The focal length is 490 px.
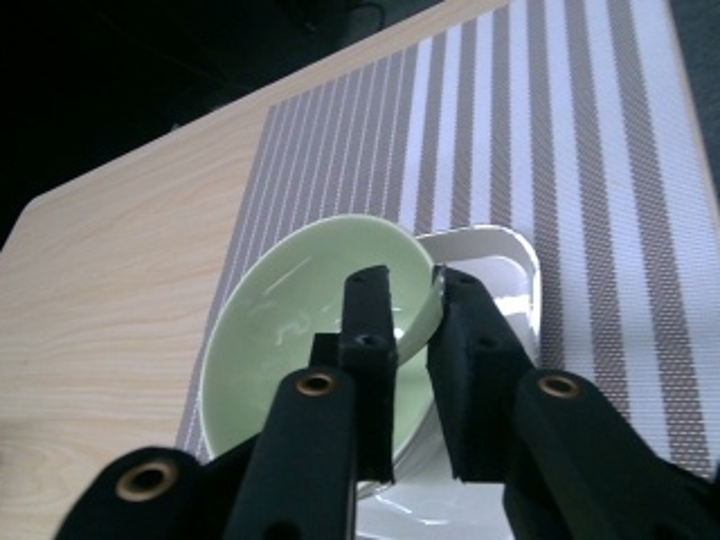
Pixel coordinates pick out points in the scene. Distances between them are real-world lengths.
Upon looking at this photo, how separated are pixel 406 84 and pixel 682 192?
203 mm

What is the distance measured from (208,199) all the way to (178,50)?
134.4 cm

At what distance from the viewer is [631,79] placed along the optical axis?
0.250 meters

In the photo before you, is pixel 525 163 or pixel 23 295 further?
pixel 23 295

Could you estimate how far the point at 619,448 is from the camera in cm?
5.7

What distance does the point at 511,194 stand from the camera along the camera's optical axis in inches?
10.21

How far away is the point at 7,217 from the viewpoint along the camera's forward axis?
1.237 m

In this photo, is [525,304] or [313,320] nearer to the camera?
[525,304]

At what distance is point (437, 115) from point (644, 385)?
204 mm

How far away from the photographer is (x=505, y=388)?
3.04 inches

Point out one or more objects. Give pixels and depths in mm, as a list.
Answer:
- bowl [300,327]: 249 mm

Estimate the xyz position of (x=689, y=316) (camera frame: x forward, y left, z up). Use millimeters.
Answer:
(189, -128, -18)

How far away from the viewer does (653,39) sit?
253 mm

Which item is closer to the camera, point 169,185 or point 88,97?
point 169,185

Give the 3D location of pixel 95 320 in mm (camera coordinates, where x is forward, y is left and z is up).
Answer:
(451, 245, -47)

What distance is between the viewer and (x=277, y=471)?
5.5cm

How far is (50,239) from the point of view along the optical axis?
0.609 metres
